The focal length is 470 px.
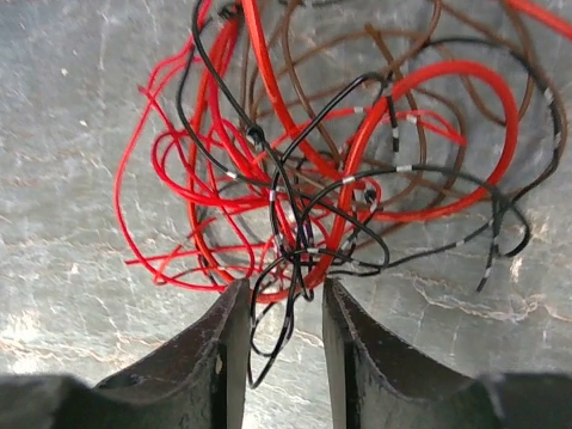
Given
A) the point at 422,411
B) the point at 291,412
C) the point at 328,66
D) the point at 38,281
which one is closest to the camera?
the point at 422,411

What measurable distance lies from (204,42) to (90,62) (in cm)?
6.2

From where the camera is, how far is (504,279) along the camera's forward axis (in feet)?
0.520

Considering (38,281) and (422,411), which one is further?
(38,281)

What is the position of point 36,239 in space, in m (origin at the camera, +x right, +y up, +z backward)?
(-0.131, -0.013, -0.245)

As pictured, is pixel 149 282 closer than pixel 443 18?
No

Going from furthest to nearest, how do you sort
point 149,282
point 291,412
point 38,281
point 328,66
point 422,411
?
point 38,281 → point 149,282 → point 291,412 → point 328,66 → point 422,411

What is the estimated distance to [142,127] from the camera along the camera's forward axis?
0.210 m

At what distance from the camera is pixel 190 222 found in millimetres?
202

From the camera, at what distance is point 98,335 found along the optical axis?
23.6 cm

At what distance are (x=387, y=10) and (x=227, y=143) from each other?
73 mm

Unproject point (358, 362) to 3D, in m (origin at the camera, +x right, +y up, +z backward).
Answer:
(0.013, -0.027, -0.083)

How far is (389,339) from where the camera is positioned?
9.5 cm

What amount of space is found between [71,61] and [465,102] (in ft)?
0.579

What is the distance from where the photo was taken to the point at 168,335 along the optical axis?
21.8 cm

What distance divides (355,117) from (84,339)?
0.178 meters

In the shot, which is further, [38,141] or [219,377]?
[38,141]

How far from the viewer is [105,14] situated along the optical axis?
21.1 centimetres

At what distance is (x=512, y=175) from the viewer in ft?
0.506

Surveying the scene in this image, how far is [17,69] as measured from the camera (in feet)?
0.773

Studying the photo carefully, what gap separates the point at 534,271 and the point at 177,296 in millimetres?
147

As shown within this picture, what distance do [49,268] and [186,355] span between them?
7.43 inches

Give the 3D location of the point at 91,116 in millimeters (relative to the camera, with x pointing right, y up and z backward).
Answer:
(-91, 46, -221)
